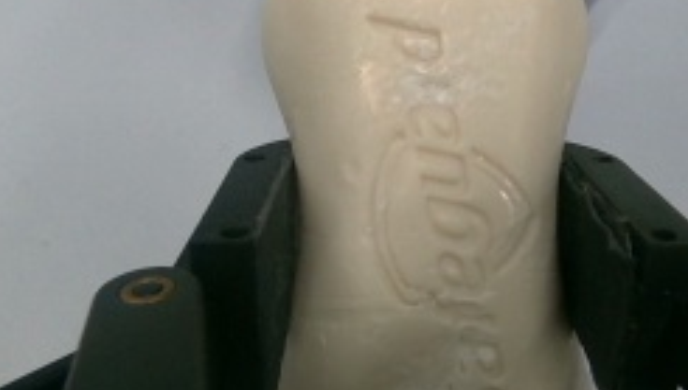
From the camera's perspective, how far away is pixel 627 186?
0.289ft

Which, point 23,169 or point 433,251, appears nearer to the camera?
point 433,251

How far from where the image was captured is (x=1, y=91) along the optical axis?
215 mm

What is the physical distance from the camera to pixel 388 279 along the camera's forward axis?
0.089 m

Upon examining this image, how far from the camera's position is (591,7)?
0.217 metres

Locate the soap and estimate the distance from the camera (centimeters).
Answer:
[433, 217], 8.9 centimeters

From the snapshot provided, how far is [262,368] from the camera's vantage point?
80 mm

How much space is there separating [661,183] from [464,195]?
148 mm

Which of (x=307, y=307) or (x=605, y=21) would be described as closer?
(x=307, y=307)

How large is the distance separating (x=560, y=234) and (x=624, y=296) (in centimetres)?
2.2

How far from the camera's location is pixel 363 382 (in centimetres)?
8.8

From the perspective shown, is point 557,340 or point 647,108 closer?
point 557,340

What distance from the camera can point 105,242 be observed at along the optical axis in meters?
0.204

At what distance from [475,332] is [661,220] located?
30 millimetres

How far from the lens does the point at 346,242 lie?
3.58 inches

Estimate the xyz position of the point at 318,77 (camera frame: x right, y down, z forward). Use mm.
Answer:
(-4, -18, 93)

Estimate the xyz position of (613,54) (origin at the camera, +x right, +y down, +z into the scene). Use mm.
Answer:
(97, -51, 214)
